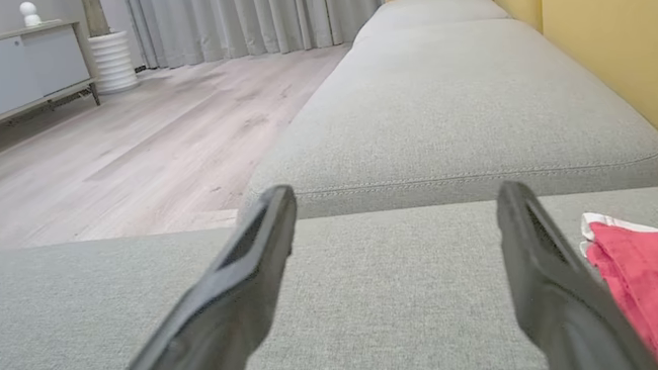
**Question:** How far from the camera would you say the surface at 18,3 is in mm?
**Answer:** 2919 mm

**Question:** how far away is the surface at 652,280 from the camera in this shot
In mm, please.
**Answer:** 224 mm

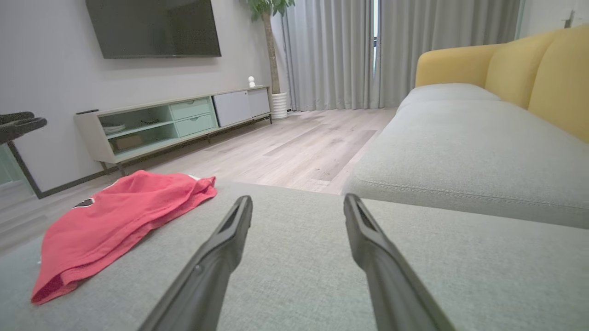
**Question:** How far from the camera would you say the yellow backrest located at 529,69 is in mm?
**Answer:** 1044 mm

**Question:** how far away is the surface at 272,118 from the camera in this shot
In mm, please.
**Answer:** 3317 mm

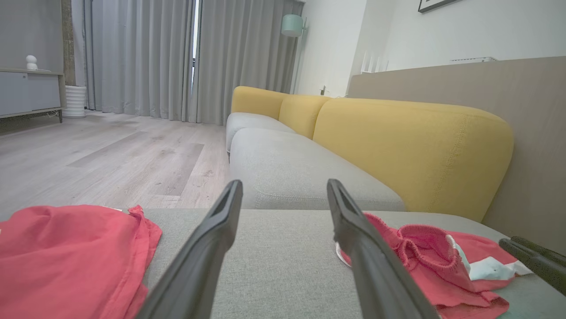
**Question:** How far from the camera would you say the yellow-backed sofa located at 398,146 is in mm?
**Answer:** 858 mm

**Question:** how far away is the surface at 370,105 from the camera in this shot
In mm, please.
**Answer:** 1121 mm

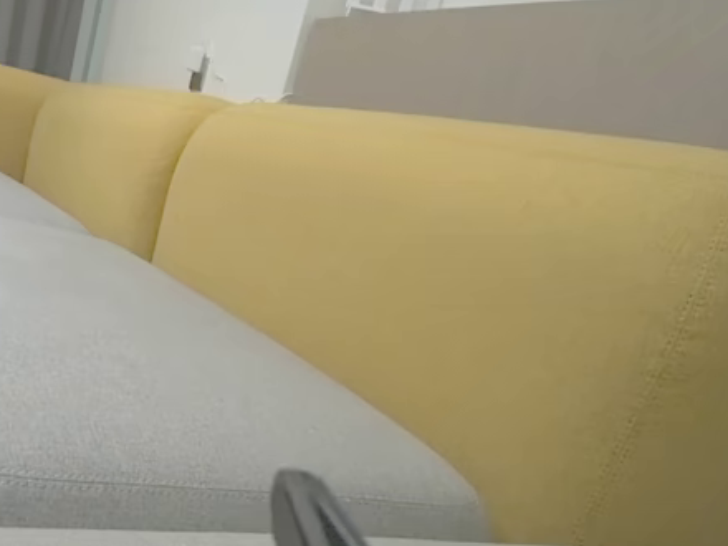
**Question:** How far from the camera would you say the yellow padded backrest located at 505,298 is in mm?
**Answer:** 900 mm

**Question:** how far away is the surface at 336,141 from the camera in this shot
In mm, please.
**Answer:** 1244 mm

